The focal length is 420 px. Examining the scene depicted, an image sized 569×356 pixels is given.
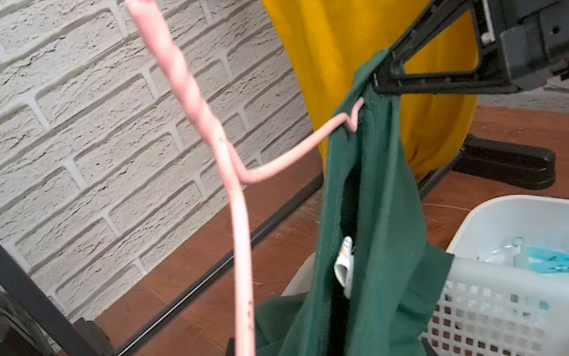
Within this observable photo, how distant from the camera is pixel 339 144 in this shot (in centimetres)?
26.5

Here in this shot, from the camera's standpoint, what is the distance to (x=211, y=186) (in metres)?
0.788

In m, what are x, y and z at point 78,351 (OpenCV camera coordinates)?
(-0.209, 0.165, 0.388)

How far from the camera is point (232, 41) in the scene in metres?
0.773

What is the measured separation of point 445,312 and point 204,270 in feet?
1.229

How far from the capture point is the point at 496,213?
1.620 ft

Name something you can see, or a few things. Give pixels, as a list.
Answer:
- pink wire hanger (245,260)

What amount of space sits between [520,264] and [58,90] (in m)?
0.614

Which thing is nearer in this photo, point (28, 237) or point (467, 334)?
point (467, 334)

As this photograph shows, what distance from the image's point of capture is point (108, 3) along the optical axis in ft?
2.043

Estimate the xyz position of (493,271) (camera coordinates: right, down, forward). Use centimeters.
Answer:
(18.1, 7.9, 37.6)

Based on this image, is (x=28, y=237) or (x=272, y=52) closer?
(x=28, y=237)

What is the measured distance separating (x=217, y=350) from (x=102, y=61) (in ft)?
1.383

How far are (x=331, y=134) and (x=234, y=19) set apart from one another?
1.841 feet

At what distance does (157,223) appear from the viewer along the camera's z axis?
72.3 cm

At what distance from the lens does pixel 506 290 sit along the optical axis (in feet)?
1.206

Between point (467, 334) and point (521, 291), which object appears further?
point (467, 334)

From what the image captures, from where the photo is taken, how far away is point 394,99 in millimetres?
287
